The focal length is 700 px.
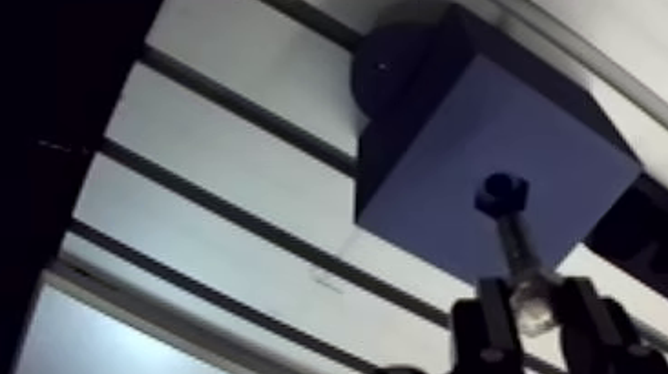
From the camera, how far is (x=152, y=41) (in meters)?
0.289

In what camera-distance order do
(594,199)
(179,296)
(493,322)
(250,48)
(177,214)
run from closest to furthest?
(493,322) → (594,199) → (250,48) → (177,214) → (179,296)

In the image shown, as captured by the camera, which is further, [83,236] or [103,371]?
[103,371]

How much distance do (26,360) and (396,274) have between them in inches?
8.49

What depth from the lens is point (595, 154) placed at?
0.748 ft

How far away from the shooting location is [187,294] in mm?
354

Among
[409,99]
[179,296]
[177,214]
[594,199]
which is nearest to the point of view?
[594,199]

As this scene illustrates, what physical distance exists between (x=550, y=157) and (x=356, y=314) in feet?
0.518

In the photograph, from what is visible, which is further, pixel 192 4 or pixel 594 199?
pixel 192 4

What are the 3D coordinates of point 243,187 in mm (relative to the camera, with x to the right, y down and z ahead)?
(-41, 0, 321)

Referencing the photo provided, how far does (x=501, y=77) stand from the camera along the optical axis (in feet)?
0.714

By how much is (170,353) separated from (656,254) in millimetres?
245

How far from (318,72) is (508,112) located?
9.8cm

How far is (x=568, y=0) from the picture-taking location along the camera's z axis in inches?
10.70

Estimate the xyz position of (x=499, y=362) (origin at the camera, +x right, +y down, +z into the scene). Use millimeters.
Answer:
(31, 34, 129)

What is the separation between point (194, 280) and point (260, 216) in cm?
5.3

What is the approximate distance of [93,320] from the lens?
0.347 m

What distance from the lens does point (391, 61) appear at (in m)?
0.280

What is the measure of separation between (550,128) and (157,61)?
0.565ft

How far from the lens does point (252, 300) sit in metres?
0.352

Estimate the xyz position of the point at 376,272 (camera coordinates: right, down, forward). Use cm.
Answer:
(2.1, 4.2, 34.1)

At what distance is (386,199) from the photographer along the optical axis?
0.789 ft

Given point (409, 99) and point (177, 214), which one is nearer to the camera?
point (409, 99)
